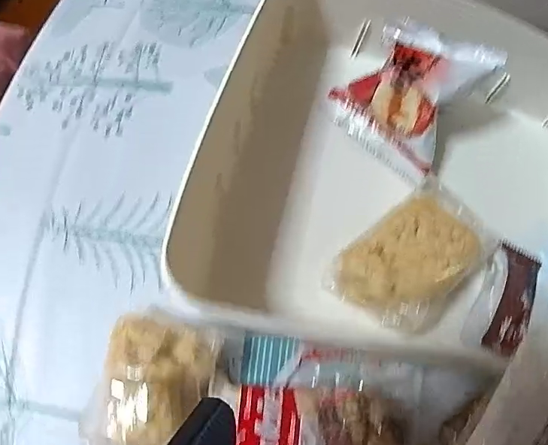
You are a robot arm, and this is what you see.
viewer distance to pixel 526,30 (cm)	28.0
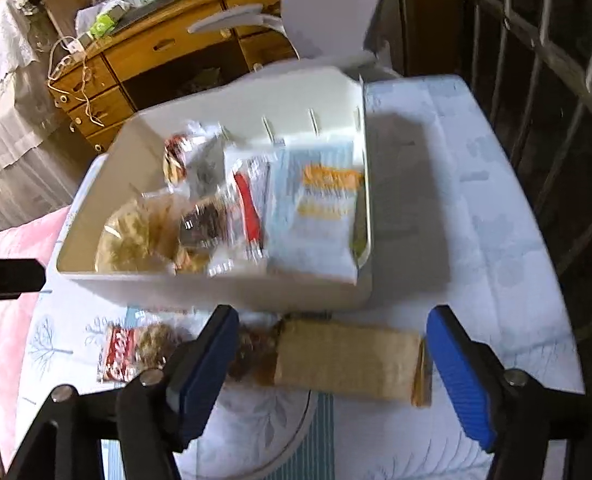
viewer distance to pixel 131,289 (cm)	27.7
